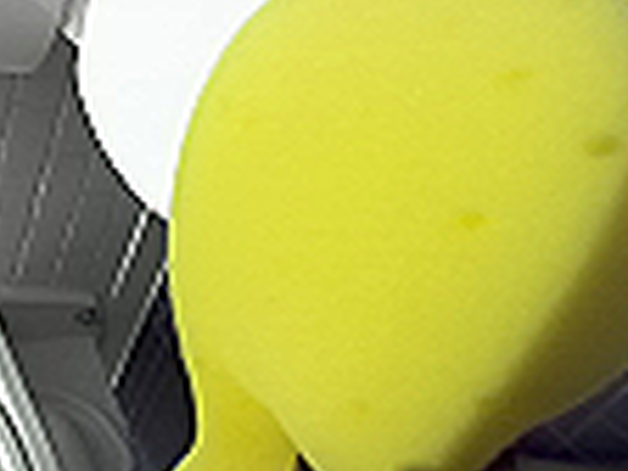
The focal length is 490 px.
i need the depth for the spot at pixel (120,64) 42.5 centimetres
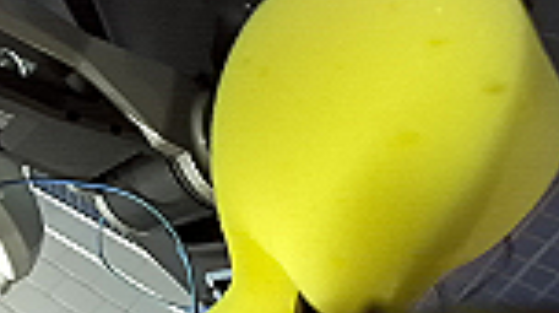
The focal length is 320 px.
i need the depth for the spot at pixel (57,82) 23.4 centimetres
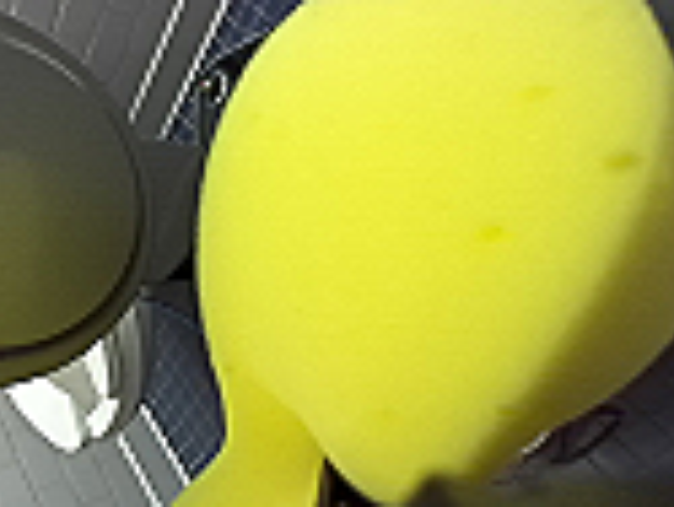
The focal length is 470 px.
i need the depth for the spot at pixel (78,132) 17.0 centimetres
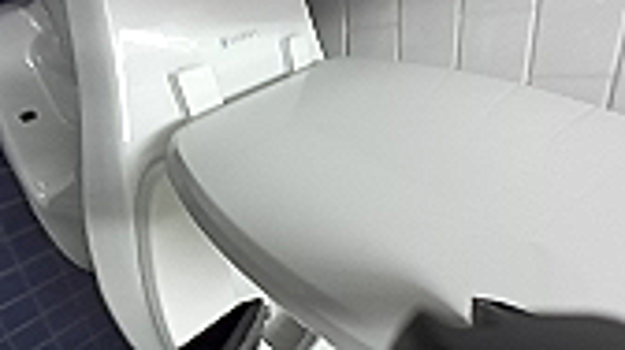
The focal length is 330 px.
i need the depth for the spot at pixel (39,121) 50.8 centimetres
